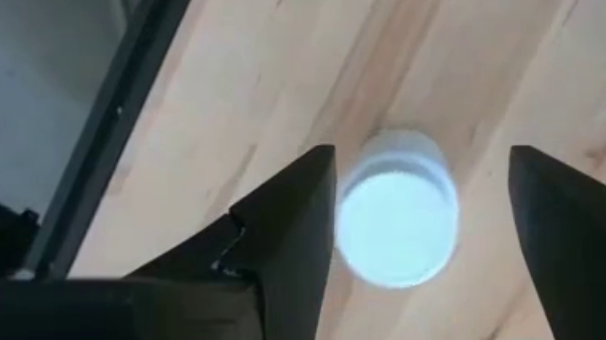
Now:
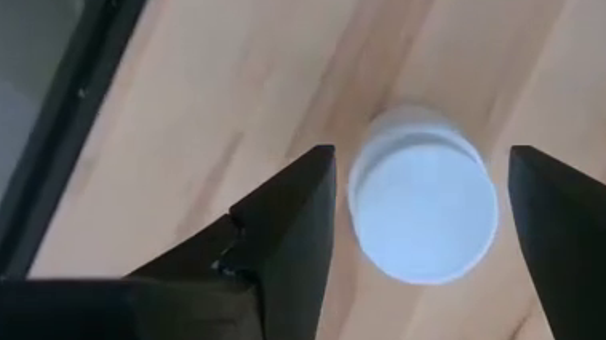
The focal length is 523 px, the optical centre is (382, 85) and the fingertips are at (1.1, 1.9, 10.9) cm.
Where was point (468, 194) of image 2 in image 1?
[432, 214]
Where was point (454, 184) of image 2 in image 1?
[422, 205]
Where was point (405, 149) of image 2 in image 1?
[381, 174]
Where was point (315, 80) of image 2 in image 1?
[319, 103]
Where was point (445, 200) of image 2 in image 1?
[416, 217]
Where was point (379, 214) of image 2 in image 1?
[360, 225]
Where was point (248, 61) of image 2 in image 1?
[261, 85]
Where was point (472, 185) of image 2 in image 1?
[436, 207]
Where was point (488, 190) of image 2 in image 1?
[451, 211]
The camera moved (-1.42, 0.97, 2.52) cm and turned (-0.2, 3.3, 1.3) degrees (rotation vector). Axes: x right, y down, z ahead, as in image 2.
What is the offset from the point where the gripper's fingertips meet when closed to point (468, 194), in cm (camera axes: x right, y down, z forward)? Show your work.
In image 1: (432, 214)
Lens distortion: small
With the camera's turn undone = (432, 214) rotated by (0.2, -3.3, -1.3) degrees = (405, 211)
Parallax in x = 405 − 468 = -63 px
Pixels from centre = 405 − 382 = 23 px
Depth = (focal length × move right − pixels from centre × move ahead) / parallax = (523 × (-1.42) − 23 × 2.52) / (-63) = (-742.66 − 57.96) / (-63) = -800.62 / (-63) = 12.7 cm
Right of the camera = (x − centre x) × depth / focal length = (468 − 382) × 12.7 / 523 = 2.1 cm
Down from the camera = (y − centre y) × depth / focal length = (194 − 85) × 12.7 / 523 = 2.6 cm
Offset = (right, down, depth) − fingertips = (2.1, 2.6, 12.7) − (1.1, 1.9, 10.9) = (1.0, 0.7, 1.8) cm
Between the fingers? maybe
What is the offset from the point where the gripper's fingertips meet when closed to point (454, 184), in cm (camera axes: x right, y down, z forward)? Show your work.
In image 1: (422, 205)
Lens distortion: small
With the camera's turn undone = (422, 205) rotated by (0.2, -3.3, -1.3) degrees = (394, 202)
Parallax in x = 394 − 454 = -60 px
Pixels from centre = 394 − 382 = 12 px
Depth = (focal length × move right − pixels from centre × move ahead) / parallax = (523 × (-1.42) − 12 × 2.52) / (-60) = (-742.66 − 30.24) / (-60) = -772.9 / (-60) = 12.9 cm
Right of the camera = (x − centre x) × depth / focal length = (454 − 382) × 12.9 / 523 = 1.8 cm
Down from the camera = (y − centre y) × depth / focal length = (184 − 85) × 12.9 / 523 = 2.4 cm
Offset = (right, down, depth) − fingertips = (1.8, 2.4, 12.9) − (1.1, 1.9, 10.9) = (0.7, 0.5, 2.0) cm
Between the fingers? no
